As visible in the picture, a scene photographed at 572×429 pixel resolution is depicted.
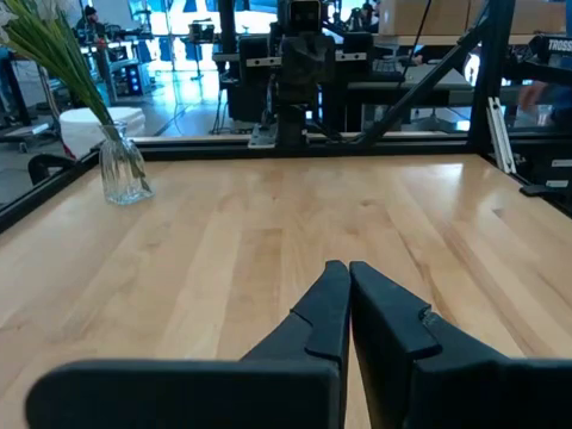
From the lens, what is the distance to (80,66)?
1.656 ft

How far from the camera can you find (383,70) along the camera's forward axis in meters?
1.143

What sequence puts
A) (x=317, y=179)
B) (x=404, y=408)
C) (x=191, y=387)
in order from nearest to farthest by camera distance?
(x=191, y=387), (x=404, y=408), (x=317, y=179)

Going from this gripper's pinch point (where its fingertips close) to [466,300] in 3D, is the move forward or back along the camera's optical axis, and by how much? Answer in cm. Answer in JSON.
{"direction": "forward", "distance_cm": 22.9}

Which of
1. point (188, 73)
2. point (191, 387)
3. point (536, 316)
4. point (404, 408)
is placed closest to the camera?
point (191, 387)

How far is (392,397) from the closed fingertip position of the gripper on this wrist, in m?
0.042

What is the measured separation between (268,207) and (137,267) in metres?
0.190

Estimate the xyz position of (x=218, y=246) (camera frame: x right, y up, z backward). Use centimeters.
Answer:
(-7.6, -3.6, -44.8)

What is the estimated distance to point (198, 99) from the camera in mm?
5138

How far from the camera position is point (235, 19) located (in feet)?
4.045

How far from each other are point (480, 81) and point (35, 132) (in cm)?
430.3

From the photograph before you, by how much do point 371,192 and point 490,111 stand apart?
0.316m

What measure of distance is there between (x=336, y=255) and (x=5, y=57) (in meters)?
4.592

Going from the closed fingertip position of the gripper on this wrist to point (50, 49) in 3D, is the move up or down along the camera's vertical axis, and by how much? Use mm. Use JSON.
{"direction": "up", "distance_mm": 214}

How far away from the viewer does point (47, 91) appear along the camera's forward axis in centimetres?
415.1

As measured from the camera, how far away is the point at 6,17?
42.2 centimetres

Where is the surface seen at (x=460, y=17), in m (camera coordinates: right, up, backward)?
(0.951, 1.074, -2.037)

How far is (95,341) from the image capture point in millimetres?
318

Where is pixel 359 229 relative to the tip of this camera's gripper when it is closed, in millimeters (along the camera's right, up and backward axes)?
(73, 2, -361)

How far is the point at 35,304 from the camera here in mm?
366

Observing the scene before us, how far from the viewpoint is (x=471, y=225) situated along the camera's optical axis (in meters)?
0.464

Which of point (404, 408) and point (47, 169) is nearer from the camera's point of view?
point (404, 408)

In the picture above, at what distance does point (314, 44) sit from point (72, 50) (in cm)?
30.1

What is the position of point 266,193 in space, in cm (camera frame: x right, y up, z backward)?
(-2.8, 3.1, -57.9)

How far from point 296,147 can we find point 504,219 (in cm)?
38.9

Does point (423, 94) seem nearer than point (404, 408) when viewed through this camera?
No

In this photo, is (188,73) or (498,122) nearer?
(498,122)
